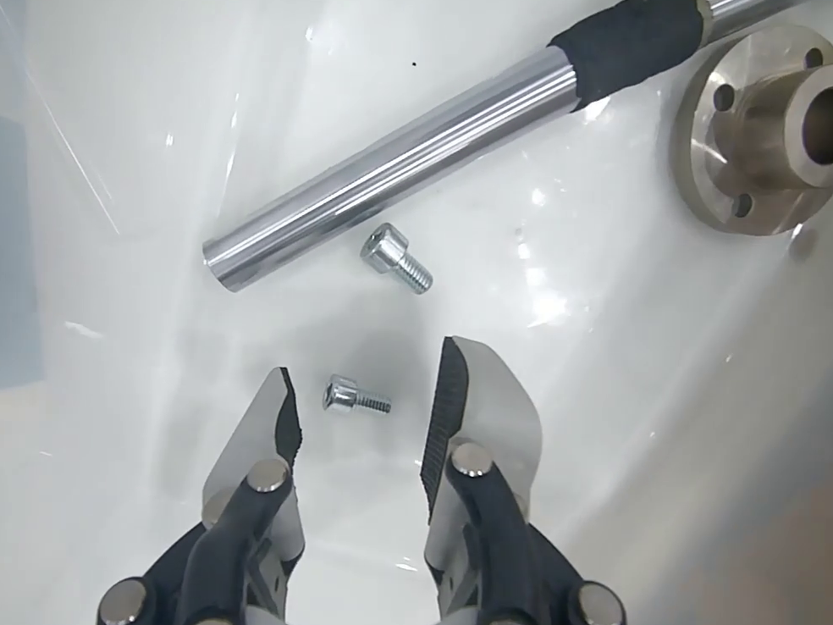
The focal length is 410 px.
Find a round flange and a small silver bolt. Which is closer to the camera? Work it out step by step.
Round flange: pixel (776, 121), depth ≈ 9.2 cm
Small silver bolt: pixel (385, 249), depth ≈ 12.2 cm
Compare the depths: 9.2 < 12.2
Closer to the camera: round flange
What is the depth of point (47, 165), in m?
0.114
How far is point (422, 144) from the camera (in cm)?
11.4
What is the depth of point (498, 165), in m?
0.123
